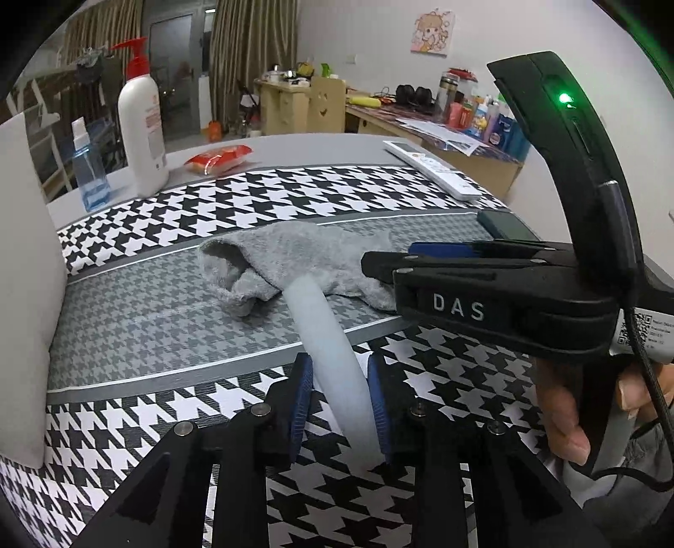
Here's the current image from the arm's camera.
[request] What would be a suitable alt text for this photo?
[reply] A gripper with dark jaws reaches over a patterned table in a room, with a hand-held black device marked DAS at the right.
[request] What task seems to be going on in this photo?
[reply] Gripping a whitish, stick-like object
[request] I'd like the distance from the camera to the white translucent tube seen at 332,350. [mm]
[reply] 134 mm
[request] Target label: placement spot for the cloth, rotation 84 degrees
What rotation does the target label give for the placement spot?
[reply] The label gives a rotation of 84 degrees.
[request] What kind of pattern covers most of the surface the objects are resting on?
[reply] The table is covered with a mostly black, white and grey houndstooth pattern.
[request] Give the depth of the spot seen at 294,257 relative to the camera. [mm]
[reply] 165 mm
